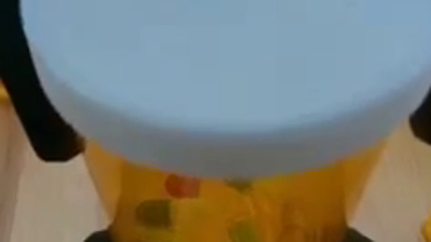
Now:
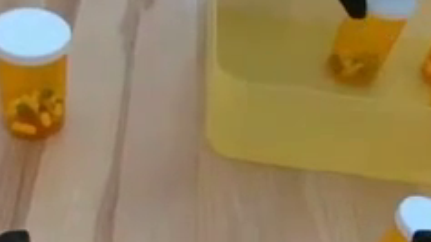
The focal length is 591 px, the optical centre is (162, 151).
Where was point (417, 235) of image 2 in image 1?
on the gripper
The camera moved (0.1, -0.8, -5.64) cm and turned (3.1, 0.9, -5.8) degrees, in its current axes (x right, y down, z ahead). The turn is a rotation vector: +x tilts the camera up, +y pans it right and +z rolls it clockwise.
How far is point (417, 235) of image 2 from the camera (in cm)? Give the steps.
In image 1: it moves with the camera, so can't triangulate
Estimated depth ~ 10.6 cm
